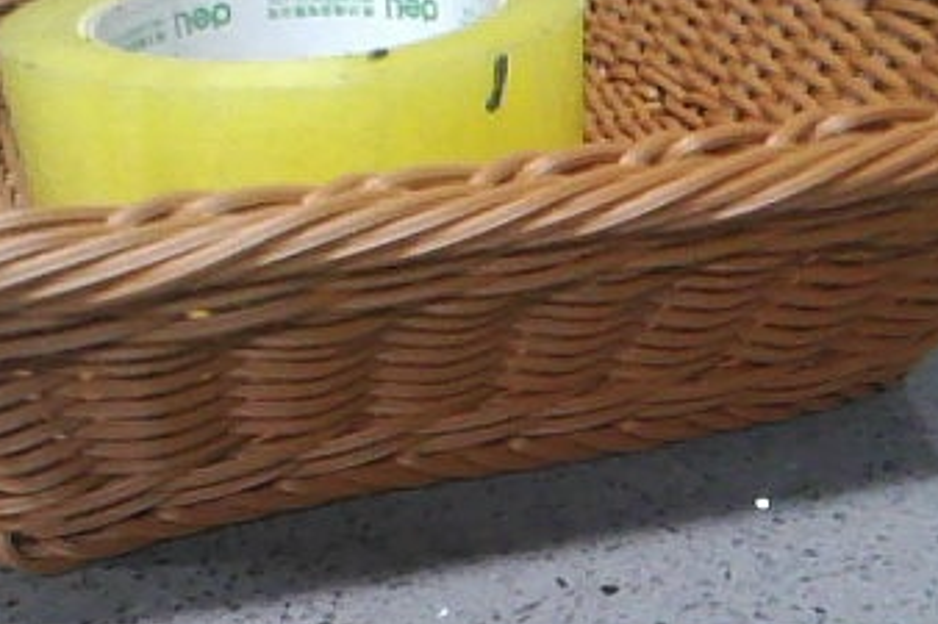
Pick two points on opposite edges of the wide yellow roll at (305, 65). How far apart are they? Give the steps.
Physical span ≈ 10.3 cm
Edge pixels: (8, 94), (580, 39)
Span in the image = √((580 − 8)² + (94 − 39)²) = 575 px
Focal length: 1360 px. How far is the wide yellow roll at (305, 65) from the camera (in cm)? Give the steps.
Depth = focal length × physical span ÷ span in the image = 1360 × 10.3 ÷ 575 = 24.4 cm
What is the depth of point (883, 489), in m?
0.235
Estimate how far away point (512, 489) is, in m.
0.239
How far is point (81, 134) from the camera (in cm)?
23.2
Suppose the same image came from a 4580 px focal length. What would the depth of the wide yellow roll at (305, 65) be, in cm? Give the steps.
Depth = focal length × physical span ÷ span in the image = 4580 × 10.3 ÷ 575 = 82.0 cm
